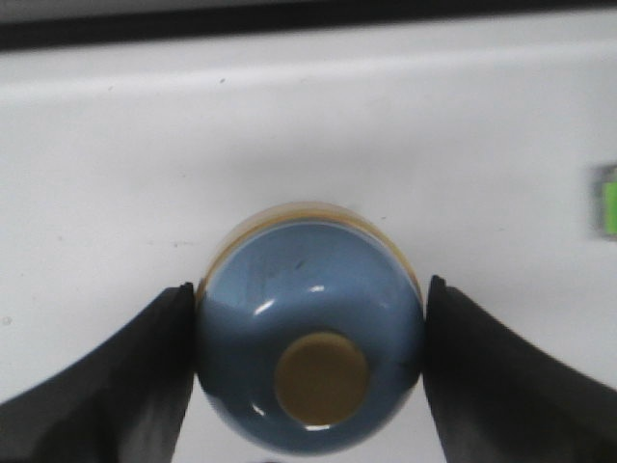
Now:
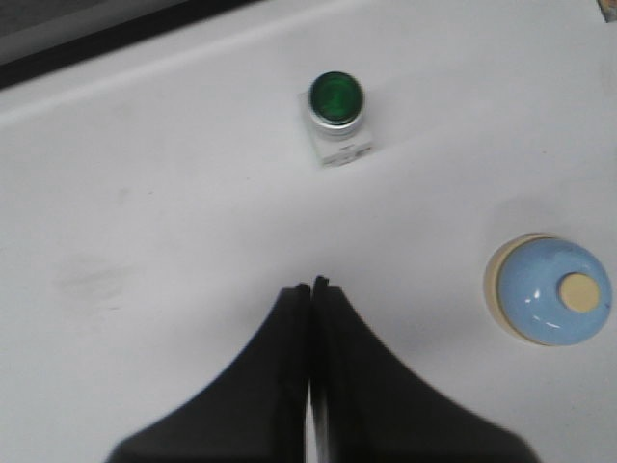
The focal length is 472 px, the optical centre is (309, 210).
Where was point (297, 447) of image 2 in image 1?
on the gripper
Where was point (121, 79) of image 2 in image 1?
[370, 61]
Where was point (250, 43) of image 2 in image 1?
[534, 56]
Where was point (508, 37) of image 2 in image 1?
out of view
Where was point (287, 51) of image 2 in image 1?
[576, 78]
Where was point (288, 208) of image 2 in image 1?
[534, 273]
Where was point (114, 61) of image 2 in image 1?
[365, 35]
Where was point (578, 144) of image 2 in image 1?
out of view
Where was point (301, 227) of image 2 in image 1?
[544, 299]
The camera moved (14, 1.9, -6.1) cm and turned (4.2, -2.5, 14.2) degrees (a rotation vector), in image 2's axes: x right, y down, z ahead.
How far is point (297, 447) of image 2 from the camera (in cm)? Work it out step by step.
Same point in image 1: it moves with the camera, so can't triangulate
Depth by eye ≈ 7.4 cm
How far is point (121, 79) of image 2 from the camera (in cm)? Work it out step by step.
Same point in image 1: (370, 61)
Lens distortion: small
Without the rotation = (370, 61) rotated by (-4.2, 2.5, -14.2) degrees = (356, 85)
Disparity in x = 356 - 121 = 235 px
Pixels from centre = 356 - 309 = 47 px
Depth = (focal length · move right - pixels from centre · move ahead) / disparity = (472 · 14 - 47 · (-6.1)) / 235 = (6608 - (-286.7)) / 235 = 6894.7 / 235 = 29.3 cm
